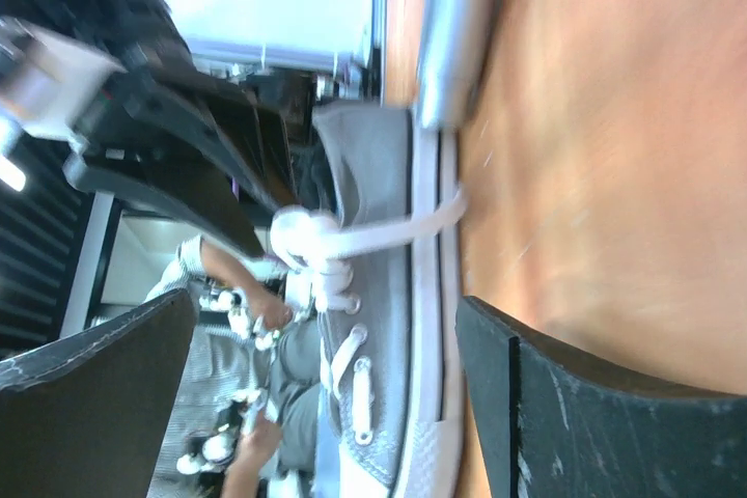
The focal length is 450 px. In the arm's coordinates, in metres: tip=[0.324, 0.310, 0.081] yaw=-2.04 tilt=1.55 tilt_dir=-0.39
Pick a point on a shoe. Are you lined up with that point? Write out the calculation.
Shoe: at (395, 415)
Going straight down, the gripper lands at: (520, 317)
Error right in the image ~ -0.072 m
Error up in the image ~ -0.017 m
Image right, in the arm's axes = (cos(yaw), sin(yaw)) = (cos(-2.04), sin(-2.04)) = (-0.452, -0.892)
Image up, in the arm's axes = (-sin(yaw), cos(yaw)) = (0.892, -0.452)
Move = error right * image right + error up * image up = -0.072 * (-0.452, -0.892) + (-0.017) * (0.892, -0.452) = (0.017, 0.072) m
Target = tip + move = (0.324, 0.310) + (0.017, 0.072) = (0.341, 0.382) m
Length of the move = sqrt(0.017**2 + 0.072**2) = 0.074 m
Lined up (within 0.02 m)? 0.074 >= 0.02, so no
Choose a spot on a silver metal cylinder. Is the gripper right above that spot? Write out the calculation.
Silver metal cylinder: at (457, 28)
Going straight down, the gripper lands at: (520, 317)
Error right in the image ~ 0.035 m (measured parallel to the ground, though from here the point appears left of the landing spot)
Error up in the image ~ 0.125 m
Image right, in the arm's axes = (cos(yaw), sin(yaw)) = (cos(-2.04), sin(-2.04)) = (-0.452, -0.892)
Image up, in the arm's axes = (-sin(yaw), cos(yaw)) = (0.892, -0.452)
Move = error right * image right + error up * image up = 0.035 * (-0.452, -0.892) + 0.125 * (0.892, -0.452) = (0.096, -0.088) m
Target = tip + move = (0.324, 0.310) + (0.096, -0.088) = (0.420, 0.222) m
Length of the move = sqrt(0.096**2 + (-0.088)**2) = 0.130 m
Lined up (within 0.02 m)? 0.130 >= 0.02, so no
